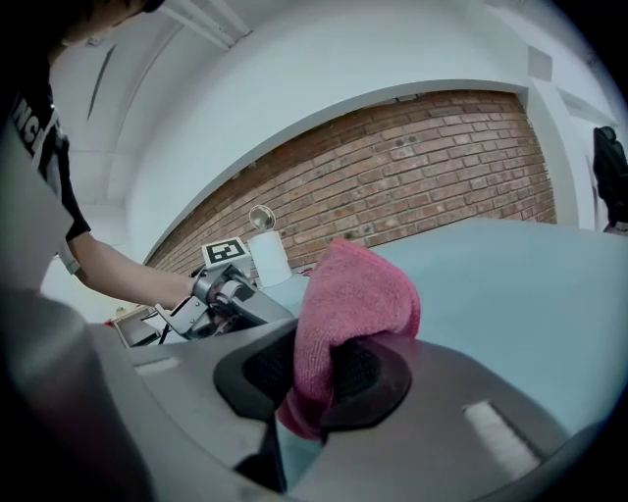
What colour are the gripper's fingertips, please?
The gripper's fingertips are black.
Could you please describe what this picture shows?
A gripper with black fingertips holds a pink cloth over a pale blue surface, with a person's arm and another mechanical device to the left and a brick wall behind.
From where this photo was taken, how far away is the cloth at 354,294, in centimetres? Tell me briefly.
Roughly 8.5 centimeters from the viewpoint.
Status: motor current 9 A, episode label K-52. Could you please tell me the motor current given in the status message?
The motor current is 9 A.
how far between the cloth at 354,294 and pixel 281,231
In centimetres, please. Tell me briefly.
Straight line: 76.6 centimeters.
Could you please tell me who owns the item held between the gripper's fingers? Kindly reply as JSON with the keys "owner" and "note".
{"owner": null, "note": "I can't tell who owns it from the photo."}
